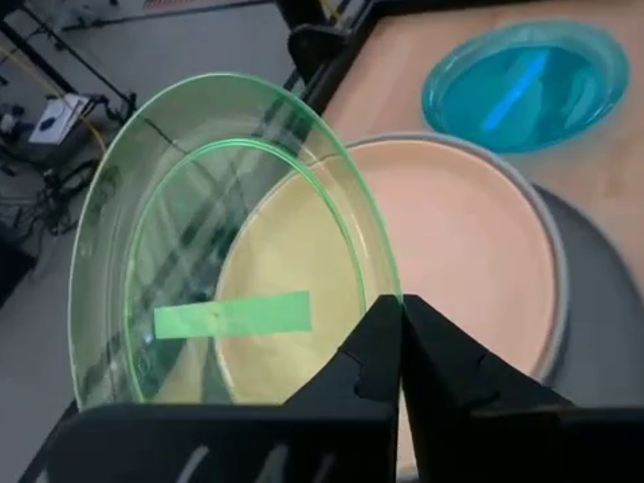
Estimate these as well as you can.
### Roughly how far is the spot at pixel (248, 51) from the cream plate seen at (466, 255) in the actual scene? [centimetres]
242.1 centimetres

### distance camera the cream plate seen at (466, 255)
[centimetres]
22.9 centimetres

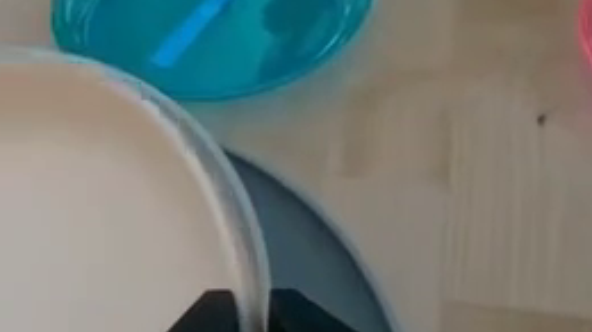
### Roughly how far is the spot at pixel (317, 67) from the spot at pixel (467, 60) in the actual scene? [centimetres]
6.6 centimetres

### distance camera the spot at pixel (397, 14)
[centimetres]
36.7 centimetres

